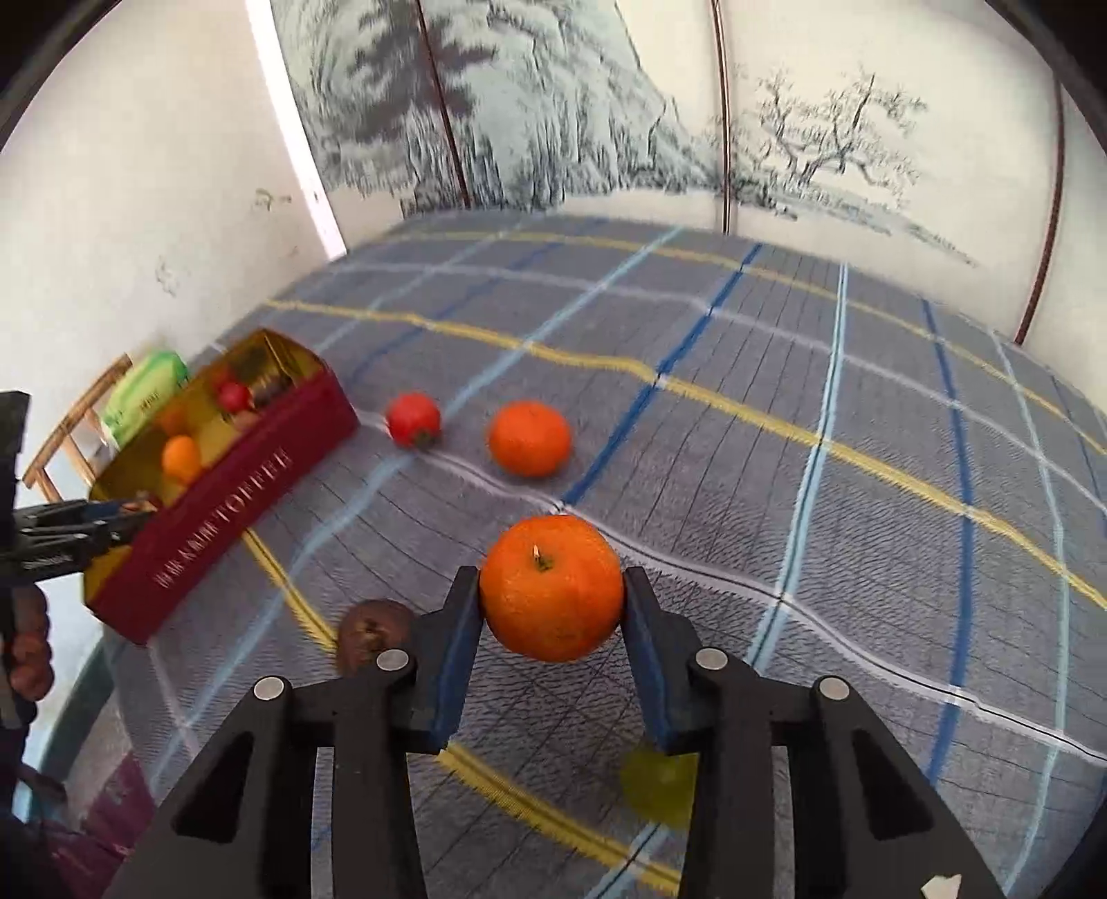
1. If the brown chestnut had been mistakenly moved to exactly where the small green fruit at (656, 788) is, which way would it need to go back in the image, left or right?
a) left
b) right
a
2. Using a camera frame where z increases straight out from the lens, is the z value of the brown chestnut larger than that of the small green fruit at (656, 788)?
a) no
b) yes
b
3. Which of the tangerine at (551, 597) or the red tomato at (412, 419) could a straight wire from the camera reach only using the longer length?
a) the red tomato
b) the tangerine
a
4. Pulling a string tight with the tangerine at (551, 597) as the anchor and the brown chestnut as the far end, which way does it stretch in the image, left or right?
a) right
b) left
b
